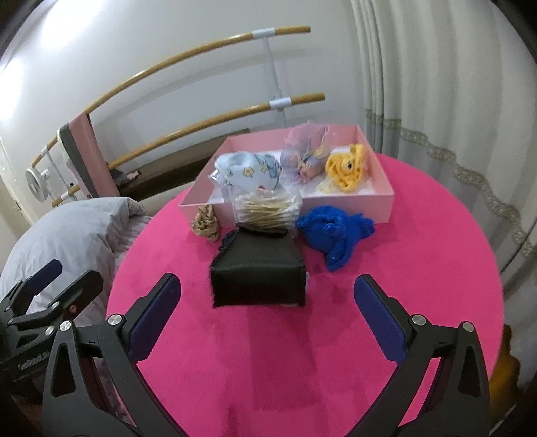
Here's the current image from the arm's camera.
Straight-line distance, the beige scrunchie seen at (205, 224) to the round pink tabletop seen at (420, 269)? No need to be exact. Answer: 27 cm
For my lab report, what is the width of the beige scrunchie? No need to be exact. Answer: 4 cm
Which has the lower depth value, the pink box or the light blue printed cloth? Answer: The pink box
i need the depth for the beige scrunchie
No need to be exact. Answer: 26 cm
